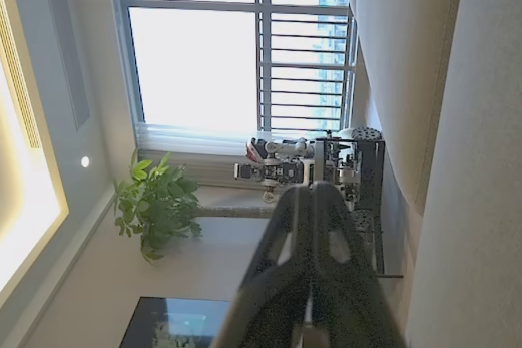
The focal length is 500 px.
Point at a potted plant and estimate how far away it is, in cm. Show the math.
Location: (154, 200)
Endpoints: (154, 165), (160, 256)
Apparent size = sqrt((160 - 154)^2 + (256 - 165)^2) = 91 px
Actual size: about 65.1 cm
Distance from the camera = focal length * actual size / apparent size = 500 * 65.1 / 91 = 357.7 cm
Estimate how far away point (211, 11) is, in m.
3.744
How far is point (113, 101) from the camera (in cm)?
384.3
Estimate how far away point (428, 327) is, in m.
0.447
